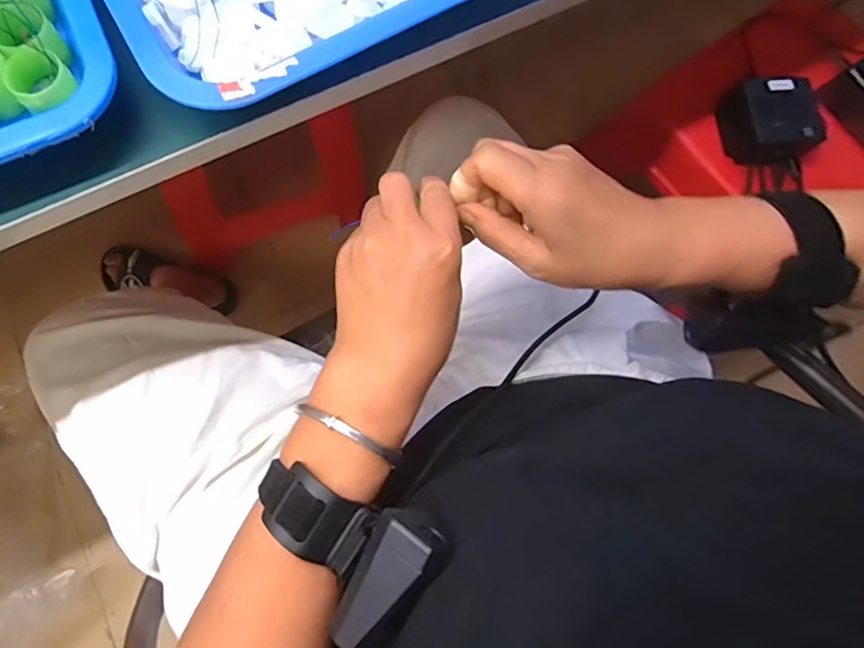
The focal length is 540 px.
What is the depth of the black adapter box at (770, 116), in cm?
57.7
